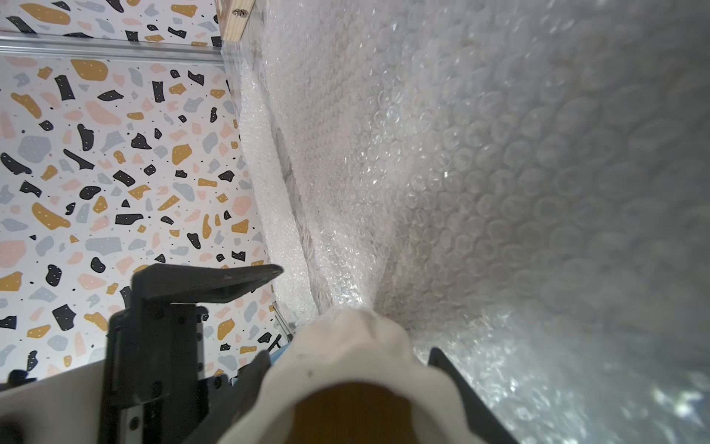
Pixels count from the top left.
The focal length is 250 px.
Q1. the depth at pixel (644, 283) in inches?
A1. 2.9 inches

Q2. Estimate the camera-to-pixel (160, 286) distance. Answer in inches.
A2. 5.6 inches

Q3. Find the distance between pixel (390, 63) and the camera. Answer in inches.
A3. 5.6 inches

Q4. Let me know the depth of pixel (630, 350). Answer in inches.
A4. 3.1 inches

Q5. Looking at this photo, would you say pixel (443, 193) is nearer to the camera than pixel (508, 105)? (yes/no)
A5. no

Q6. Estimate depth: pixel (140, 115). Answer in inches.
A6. 26.2 inches

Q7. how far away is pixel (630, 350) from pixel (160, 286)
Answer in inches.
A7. 8.2 inches

